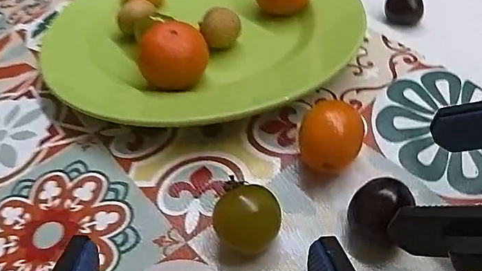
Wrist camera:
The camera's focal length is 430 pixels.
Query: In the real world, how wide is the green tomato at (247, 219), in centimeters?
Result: Best guess: 2.7 centimeters.
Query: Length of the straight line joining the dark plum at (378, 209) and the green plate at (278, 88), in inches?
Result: Around 3.3 inches, point to point.
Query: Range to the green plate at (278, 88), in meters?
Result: Somewhere near 0.215 meters.
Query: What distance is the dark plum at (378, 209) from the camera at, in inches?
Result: It's 6.1 inches away.
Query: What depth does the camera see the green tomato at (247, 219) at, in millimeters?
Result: Estimated at 159 millimeters.
